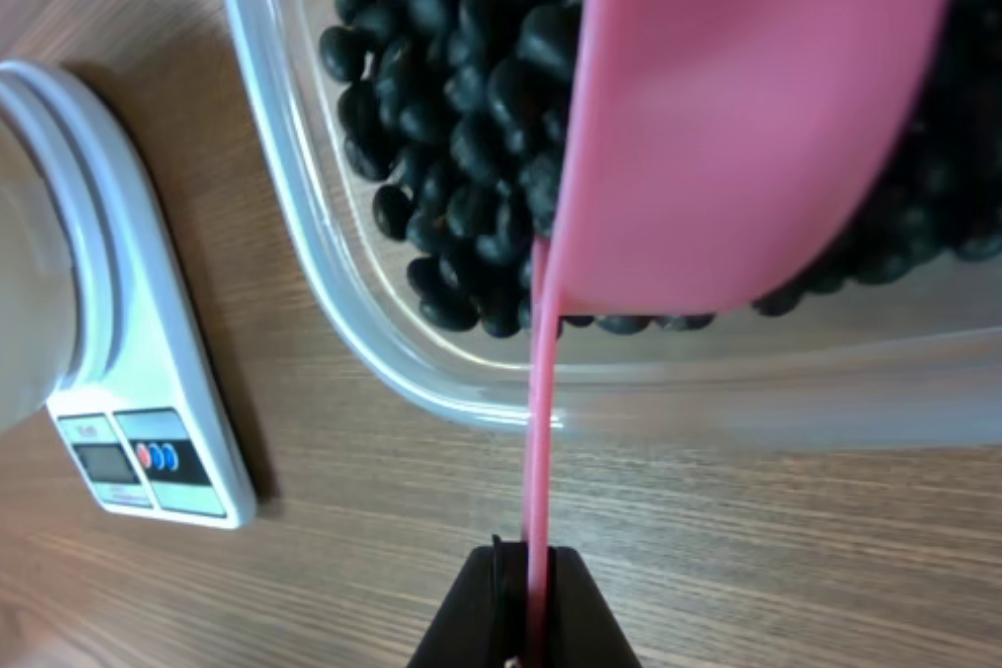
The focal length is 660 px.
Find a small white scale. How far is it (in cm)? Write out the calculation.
Location: (136, 411)
Edge pixels: (22, 61), (174, 521)
Apparent span = sqrt((174 - 22)^2 + (521 - 61)^2) = 484 px
Physical span ≈ 21.3 cm
Depth = focal length * physical span / apparent span = 660 * 21.3 / 484 = 29.0 cm
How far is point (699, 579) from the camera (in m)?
0.180
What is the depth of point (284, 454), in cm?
27.9
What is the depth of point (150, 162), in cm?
27.6
